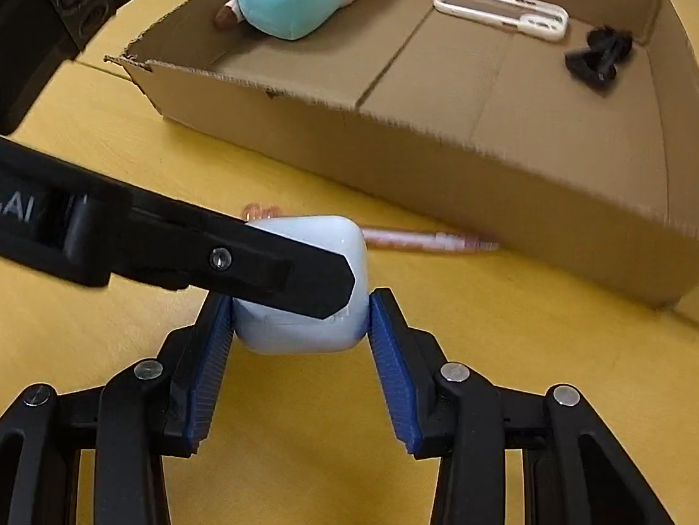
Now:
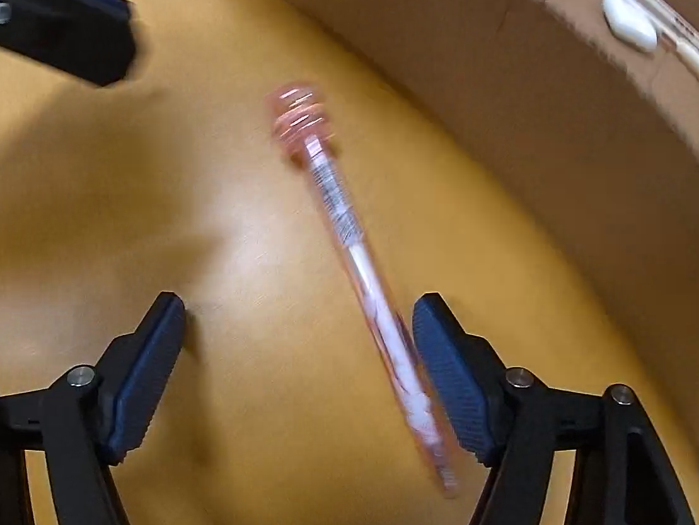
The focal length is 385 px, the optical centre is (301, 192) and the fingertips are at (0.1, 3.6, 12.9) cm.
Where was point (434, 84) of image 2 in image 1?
[337, 168]
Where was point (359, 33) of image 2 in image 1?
[278, 148]
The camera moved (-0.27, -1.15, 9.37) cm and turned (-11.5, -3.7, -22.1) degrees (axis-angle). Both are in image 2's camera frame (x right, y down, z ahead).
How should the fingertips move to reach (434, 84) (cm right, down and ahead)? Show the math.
In image 1: (337, 168)
Lens distortion: too large to triangulate
Estimated depth ≈ 12.5 cm
Right of the camera ≈ 4.7 cm
Down from the camera ≈ -3.8 cm
Offset = (right, down, depth) - fingertips = (4.7, -3.8, 12.5) - (0.1, 3.6, 12.9) = (4.6, -7.4, -0.4) cm
Between the fingers? no
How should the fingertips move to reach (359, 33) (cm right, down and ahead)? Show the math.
In image 1: (278, 148)
Lens distortion: too large to triangulate
Estimated depth ≈ 14.3 cm
Right of the camera ≈ 2.3 cm
Down from the camera ≈ -6.3 cm
Offset = (right, down, depth) - fingertips = (2.3, -6.3, 14.3) - (0.1, 3.6, 12.9) = (2.2, -9.9, 1.4) cm
Between the fingers? no
